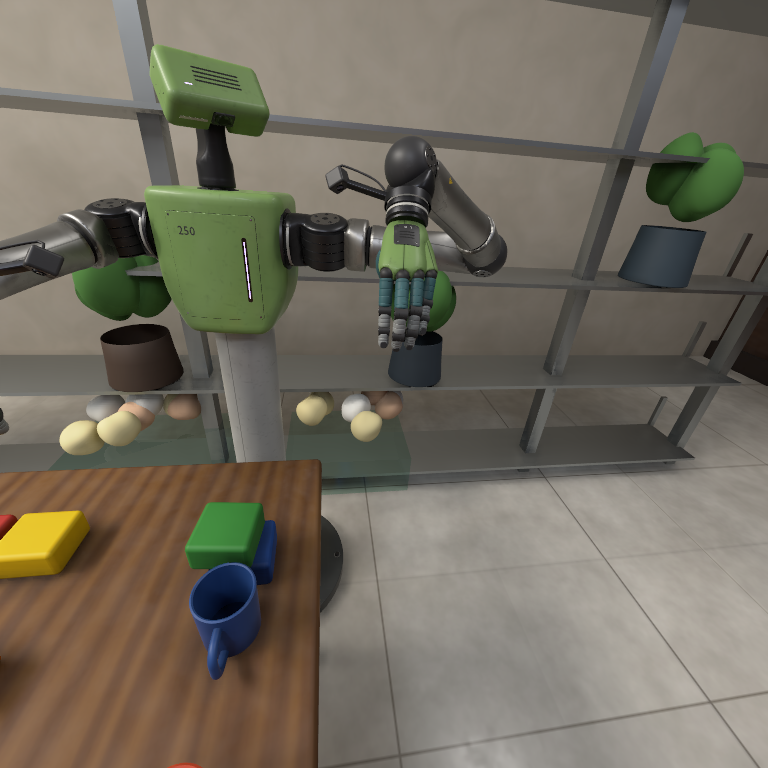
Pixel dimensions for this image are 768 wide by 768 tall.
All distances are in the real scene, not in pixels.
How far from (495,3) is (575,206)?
1410 mm

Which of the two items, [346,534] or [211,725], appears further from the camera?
[346,534]

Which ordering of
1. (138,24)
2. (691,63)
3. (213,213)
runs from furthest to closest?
(691,63) → (138,24) → (213,213)

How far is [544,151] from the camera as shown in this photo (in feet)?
4.17

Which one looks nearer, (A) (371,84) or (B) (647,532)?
(B) (647,532)

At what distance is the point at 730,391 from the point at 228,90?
4.13 metres

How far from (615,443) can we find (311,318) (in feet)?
7.66

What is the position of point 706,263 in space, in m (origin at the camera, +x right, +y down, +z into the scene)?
(2.929, -1.094, 3.278)

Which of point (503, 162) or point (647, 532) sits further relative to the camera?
point (503, 162)

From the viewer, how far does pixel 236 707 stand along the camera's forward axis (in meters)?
0.43

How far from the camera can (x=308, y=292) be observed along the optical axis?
9.541 feet

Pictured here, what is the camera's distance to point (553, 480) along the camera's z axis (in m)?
1.99

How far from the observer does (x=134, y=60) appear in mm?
1004

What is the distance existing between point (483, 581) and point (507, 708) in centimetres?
40.1

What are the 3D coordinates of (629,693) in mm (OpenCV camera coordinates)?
(780, 984, 1147)

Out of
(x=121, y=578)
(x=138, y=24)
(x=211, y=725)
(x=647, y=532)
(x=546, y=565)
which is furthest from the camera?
(x=647, y=532)

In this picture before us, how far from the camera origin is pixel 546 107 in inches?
99.09

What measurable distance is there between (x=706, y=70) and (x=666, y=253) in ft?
7.72

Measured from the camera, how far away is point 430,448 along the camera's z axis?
194.6 cm

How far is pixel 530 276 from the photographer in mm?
1513

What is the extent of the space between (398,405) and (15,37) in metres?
2.95

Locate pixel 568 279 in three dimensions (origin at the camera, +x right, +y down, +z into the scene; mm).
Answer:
(772, -437, 1510)

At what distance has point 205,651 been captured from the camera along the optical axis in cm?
48.4
